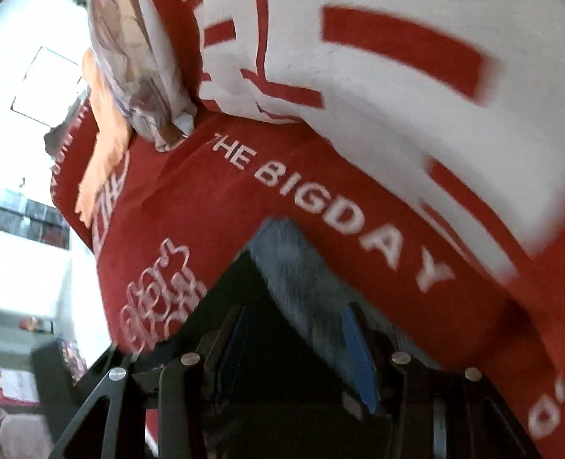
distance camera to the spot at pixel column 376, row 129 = 10.9 cm
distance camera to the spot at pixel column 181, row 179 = 30.8 cm
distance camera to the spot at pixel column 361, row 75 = 9.4 cm
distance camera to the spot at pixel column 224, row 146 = 29.0 cm
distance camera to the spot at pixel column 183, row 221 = 28.2 cm
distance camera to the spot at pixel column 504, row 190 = 6.4 cm
